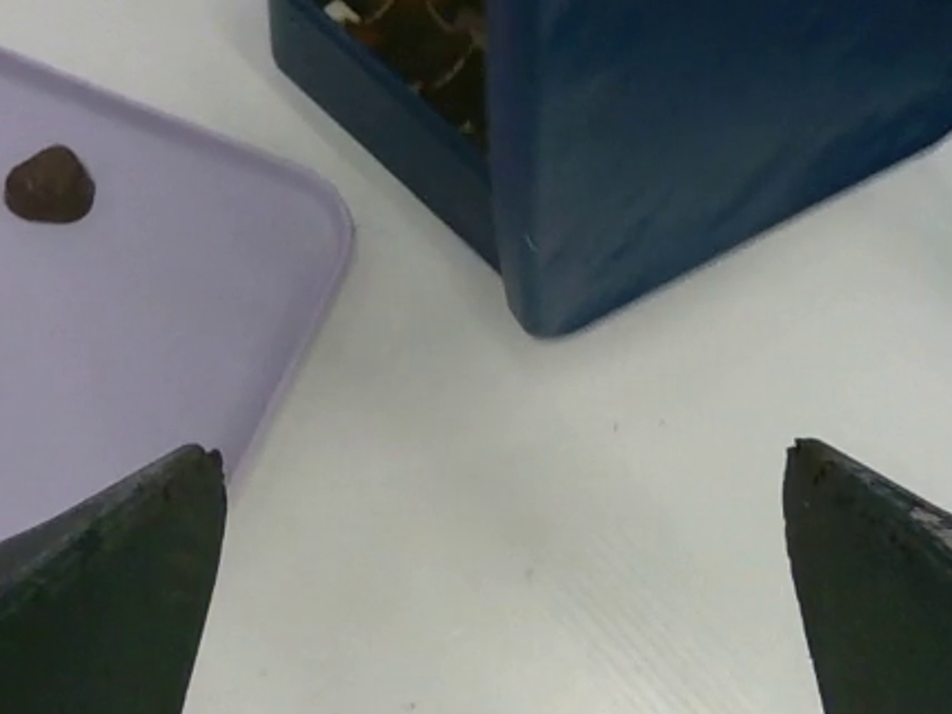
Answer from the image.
The lilac tray is how far from the camera? -> 35.9 centimeters
Identify whichever of the chocolate @ (50,194) and the lid @ (750,27) lies farther from the camera. -> the chocolate
The chocolate @ (50,194) width? -> 3.3 centimeters
